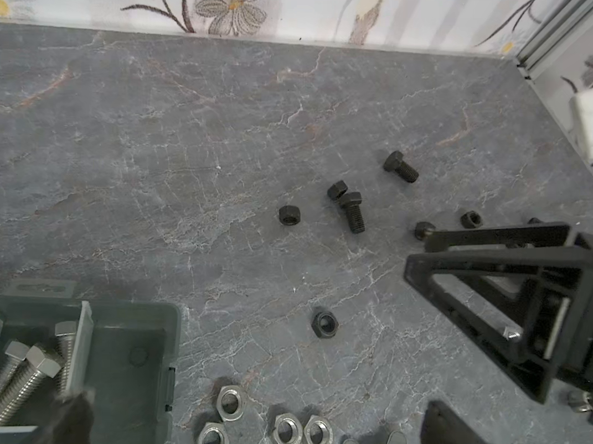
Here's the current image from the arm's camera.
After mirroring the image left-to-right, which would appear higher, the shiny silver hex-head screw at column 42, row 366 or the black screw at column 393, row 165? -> the black screw
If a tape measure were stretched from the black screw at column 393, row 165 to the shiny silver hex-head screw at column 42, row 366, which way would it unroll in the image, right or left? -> left
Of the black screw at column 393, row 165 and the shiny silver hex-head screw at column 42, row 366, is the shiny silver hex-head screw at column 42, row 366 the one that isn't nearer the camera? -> no
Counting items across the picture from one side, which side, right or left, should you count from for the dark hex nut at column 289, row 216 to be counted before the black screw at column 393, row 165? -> left
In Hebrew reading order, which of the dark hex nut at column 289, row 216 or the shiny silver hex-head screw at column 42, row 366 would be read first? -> the dark hex nut
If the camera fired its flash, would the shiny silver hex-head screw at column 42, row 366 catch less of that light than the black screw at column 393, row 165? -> no
